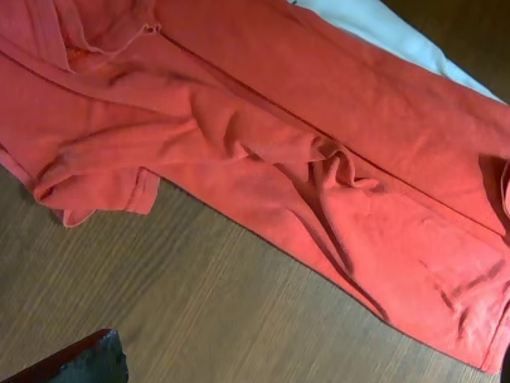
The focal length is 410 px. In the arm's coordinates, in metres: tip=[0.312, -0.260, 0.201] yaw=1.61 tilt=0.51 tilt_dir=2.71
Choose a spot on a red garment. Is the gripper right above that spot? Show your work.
Red garment: at (122, 82)
Spot straight below the gripper: (244, 254)
Offset right in the picture ≈ -0.082 m
Offset up in the picture ≈ 0.117 m
Picture right, in the arm's axes = (cos(yaw), sin(yaw)) = (cos(1.61), sin(1.61)) = (-0.039, 0.999)
Picture up, in the arm's axes = (-sin(yaw), cos(yaw)) = (-0.999, -0.039)
Move = offset right · picture right + offset up · picture up = -0.082 · (-0.039, 0.999) + 0.117 · (-0.999, -0.039) = (-0.114, -0.086) m
Goal = tip + move = (0.312, -0.260) + (-0.114, -0.086) = (0.198, -0.346) m
Length of the move = √((-0.114)² + (-0.086)²) = 0.143 m
Lined up (within 0.02 m)? 0.143 ≥ 0.02, so no
